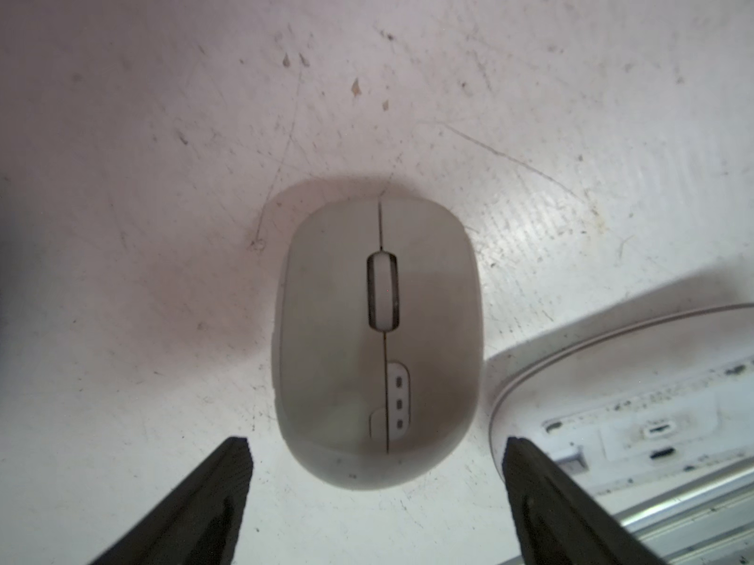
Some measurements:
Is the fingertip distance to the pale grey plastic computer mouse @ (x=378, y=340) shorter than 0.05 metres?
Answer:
Yes.
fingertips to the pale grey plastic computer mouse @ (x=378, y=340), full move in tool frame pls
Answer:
0.001 metres to the right; 0.037 metres up; 0.005 metres forward.
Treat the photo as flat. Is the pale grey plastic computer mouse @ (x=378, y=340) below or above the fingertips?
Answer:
Above.
